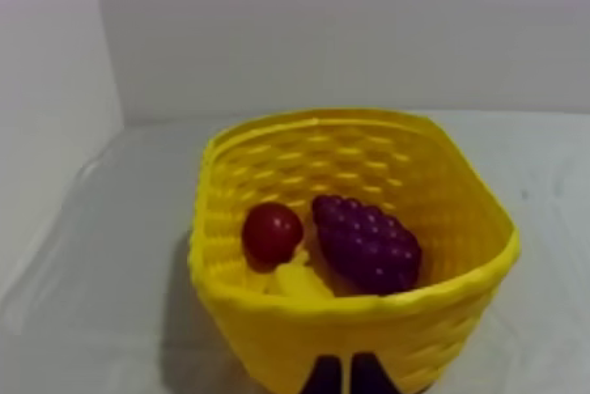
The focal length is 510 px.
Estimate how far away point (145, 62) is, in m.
0.654
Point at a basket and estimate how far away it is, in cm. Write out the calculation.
Location: (444, 314)
Edges: (188, 258), (519, 247)
Apparent size = sqrt((519 - 188)**2 + (258 - 247)**2) = 331 px
Physical size ~ 18.5 cm
Depth = focal length * physical size / apparent size = 510 * 18.5 / 331 = 28.5 cm
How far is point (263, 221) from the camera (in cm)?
41.7
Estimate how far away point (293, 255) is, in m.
0.425
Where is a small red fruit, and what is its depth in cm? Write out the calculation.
Location: (272, 233)
Edges: (272, 202), (272, 268)
Apparent size = 268 - 202 = 66 px
Physical size ~ 5.6 cm
Depth = focal length * physical size / apparent size = 510 * 5.6 / 66 = 43.3 cm
